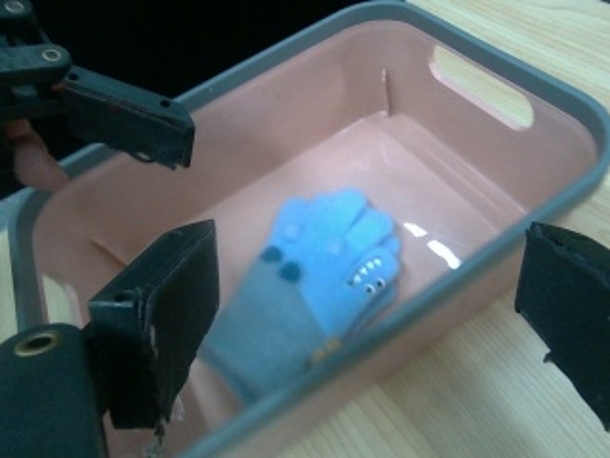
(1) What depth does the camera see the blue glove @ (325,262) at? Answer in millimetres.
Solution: 245
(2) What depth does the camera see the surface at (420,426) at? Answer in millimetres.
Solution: 202
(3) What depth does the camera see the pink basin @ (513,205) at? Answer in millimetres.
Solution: 255
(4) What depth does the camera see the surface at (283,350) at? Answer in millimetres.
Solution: 225
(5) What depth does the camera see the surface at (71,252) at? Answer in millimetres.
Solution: 261
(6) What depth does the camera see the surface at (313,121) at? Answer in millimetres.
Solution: 311
